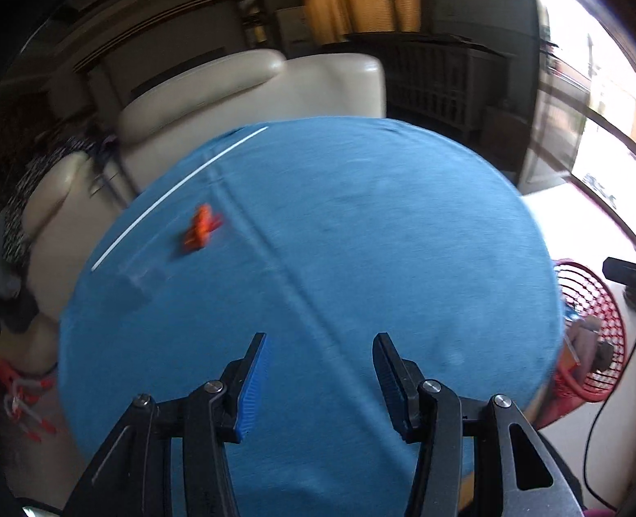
<question>camera to the point at (329, 139) distance pls
In centimetres, please.</question>
<answer>50.1cm</answer>
<question>What's the depth to the point at (394, 231), in centimetres?</question>
<answer>28.8cm</answer>
<question>Find the distance between the orange wrapper at (200, 232) and the camera. In centimetres, please.</question>
<answer>31.8cm</answer>
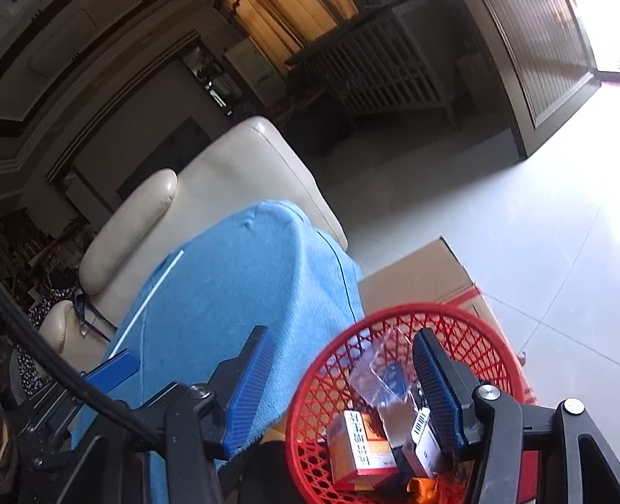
<question>camera to the cardboard box at (424, 276) distance pls
In centimetres, please.</question>
<answer>48.6cm</answer>
<question>What's the depth to the blue towel at (245, 288), in centimetres?</question>
<answer>46.9cm</answer>
<question>Find the distance between the orange box at (359, 448) and the camera. In centimetres, please.</question>
<answer>25.4cm</answer>
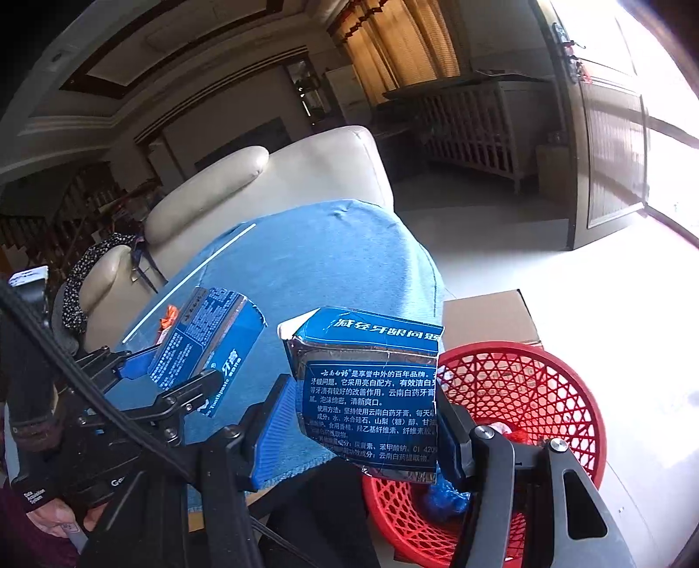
<question>camera to the basket at (546, 393) distance pls
In centimetres, please.</question>
<answer>23.4cm</answer>
<question>What's the depth to the point at (482, 264), in centimetres?</question>
<answer>118.8cm</answer>
<question>Find the distance between the point at (445, 516) and the camera. In centimetres, please.</question>
<answer>20.8cm</answer>
